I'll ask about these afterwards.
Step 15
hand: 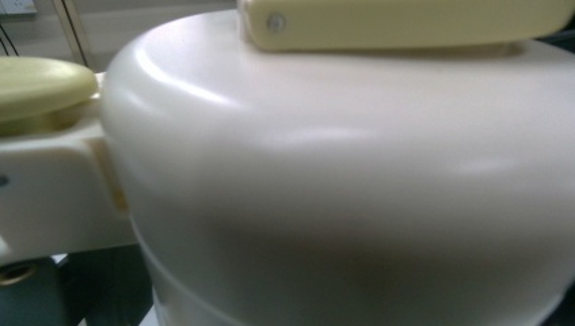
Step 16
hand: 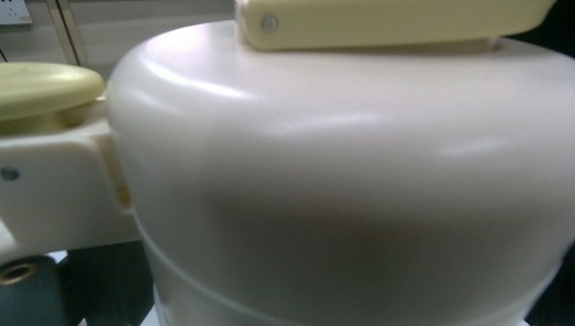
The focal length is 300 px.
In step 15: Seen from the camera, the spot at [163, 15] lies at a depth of 134.2 cm.
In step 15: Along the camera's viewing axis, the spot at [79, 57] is 119.6 cm out.
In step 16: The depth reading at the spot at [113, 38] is 118.6 cm.
